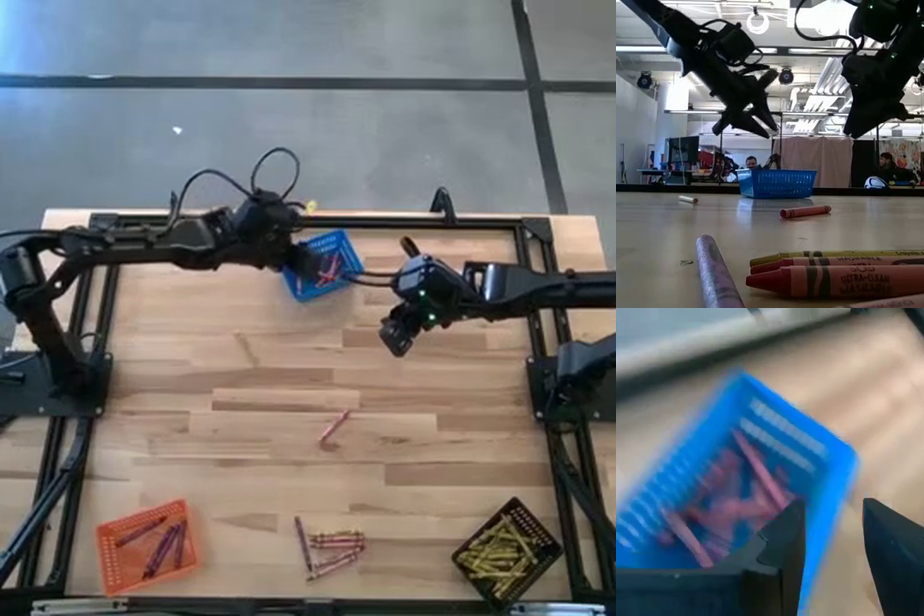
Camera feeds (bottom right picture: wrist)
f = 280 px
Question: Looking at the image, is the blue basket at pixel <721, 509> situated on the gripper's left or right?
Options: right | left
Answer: left

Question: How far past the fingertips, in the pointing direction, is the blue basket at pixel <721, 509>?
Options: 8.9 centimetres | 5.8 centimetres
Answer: 8.9 centimetres

